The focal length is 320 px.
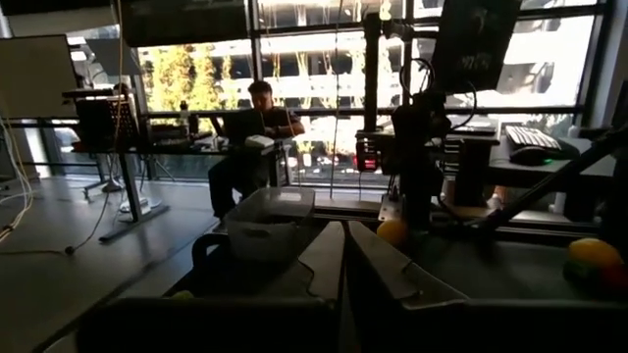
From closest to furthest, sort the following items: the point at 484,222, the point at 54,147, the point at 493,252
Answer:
1. the point at 493,252
2. the point at 484,222
3. the point at 54,147

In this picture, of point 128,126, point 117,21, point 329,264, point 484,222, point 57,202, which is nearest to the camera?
point 329,264

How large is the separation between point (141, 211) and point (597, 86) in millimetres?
4125

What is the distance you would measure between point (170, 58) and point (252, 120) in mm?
1361

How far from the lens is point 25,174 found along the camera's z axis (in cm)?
399.2

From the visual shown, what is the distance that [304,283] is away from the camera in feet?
0.21

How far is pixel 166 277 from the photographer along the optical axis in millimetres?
2104

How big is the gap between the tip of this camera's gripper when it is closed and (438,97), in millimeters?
545

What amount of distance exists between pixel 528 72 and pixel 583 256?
2684 mm

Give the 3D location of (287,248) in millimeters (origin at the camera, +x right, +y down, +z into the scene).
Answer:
(-52, 124, 573)

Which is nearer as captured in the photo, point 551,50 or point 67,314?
point 67,314

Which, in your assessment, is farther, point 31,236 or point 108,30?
point 108,30

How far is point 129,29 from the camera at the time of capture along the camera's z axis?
289.1 cm

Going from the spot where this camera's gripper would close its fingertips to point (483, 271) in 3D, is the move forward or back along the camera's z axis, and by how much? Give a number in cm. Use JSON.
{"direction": "forward", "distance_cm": 43.3}

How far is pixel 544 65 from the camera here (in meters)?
2.58

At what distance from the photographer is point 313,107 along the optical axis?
293.3cm

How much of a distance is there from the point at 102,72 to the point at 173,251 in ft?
6.97

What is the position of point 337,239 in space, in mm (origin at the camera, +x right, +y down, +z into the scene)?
(5, 16, 87)

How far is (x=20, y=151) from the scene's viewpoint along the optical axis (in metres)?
3.89

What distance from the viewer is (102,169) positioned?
3.78 m

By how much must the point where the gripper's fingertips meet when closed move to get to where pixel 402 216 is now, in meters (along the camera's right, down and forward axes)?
(0.181, 0.062, 0.598)

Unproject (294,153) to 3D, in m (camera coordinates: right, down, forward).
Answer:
(-0.192, -0.229, 2.775)

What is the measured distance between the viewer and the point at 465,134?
3.229 feet

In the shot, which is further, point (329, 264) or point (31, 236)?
point (31, 236)

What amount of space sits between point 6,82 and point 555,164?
459.2 cm

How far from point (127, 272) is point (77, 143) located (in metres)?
1.01

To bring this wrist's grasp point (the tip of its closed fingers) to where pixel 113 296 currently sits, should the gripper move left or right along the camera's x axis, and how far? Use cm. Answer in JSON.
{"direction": "left", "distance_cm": 124.6}
